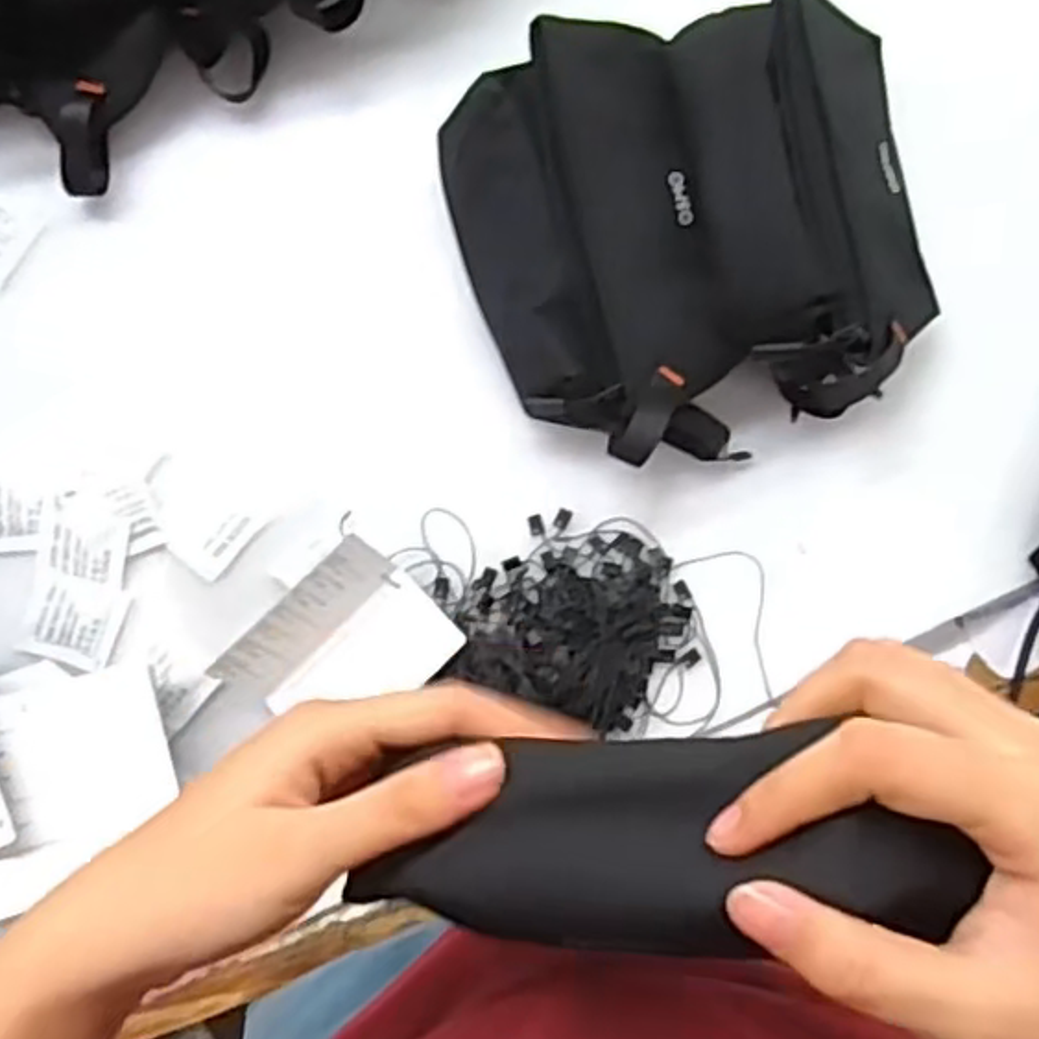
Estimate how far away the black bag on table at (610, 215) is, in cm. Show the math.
Edges: (531, 25), (644, 463)
Physical span ≈ 22.4 cm
Span in pixels = √((644 − 531)² + (463 − 25)²) = 452 px
Focal length ≈ 1070 px
Distance = focal length × physical span ÷ span in pixels = 1070 × 22.4 ÷ 452 = 53.0 cm
